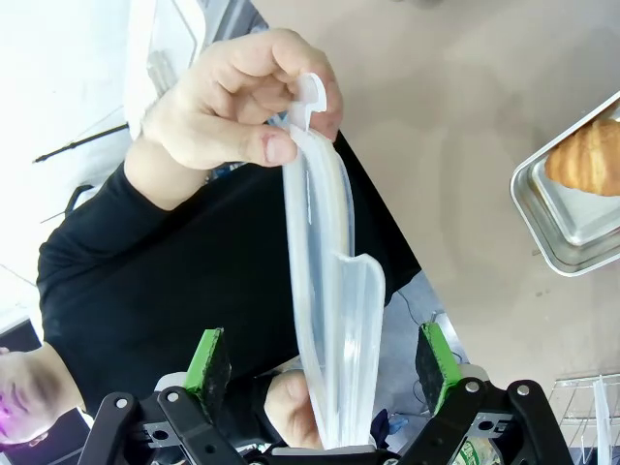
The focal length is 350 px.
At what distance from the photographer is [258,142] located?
0.18m

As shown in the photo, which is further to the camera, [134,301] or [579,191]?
[134,301]

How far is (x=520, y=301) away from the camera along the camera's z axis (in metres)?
0.40

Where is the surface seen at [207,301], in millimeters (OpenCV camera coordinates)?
(-148, 98, 486)

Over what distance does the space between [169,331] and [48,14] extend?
1.70 m

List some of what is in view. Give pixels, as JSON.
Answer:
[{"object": "lid", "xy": [334, 292]}]

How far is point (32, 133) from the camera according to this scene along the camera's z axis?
66.32 inches

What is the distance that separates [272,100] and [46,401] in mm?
521

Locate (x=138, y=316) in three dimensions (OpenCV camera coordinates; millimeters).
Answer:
(-247, 118, 452)

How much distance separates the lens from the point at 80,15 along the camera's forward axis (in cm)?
122.6

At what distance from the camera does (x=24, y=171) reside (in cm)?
192.1

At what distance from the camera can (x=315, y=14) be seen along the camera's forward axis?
45.3 cm

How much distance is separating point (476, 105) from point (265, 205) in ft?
1.11

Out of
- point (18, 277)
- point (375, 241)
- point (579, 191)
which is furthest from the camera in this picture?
point (18, 277)

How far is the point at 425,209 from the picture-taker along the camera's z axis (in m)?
0.47

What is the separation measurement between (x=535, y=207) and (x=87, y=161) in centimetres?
286.6

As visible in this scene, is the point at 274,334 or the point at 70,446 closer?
the point at 274,334

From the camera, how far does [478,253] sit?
429 mm
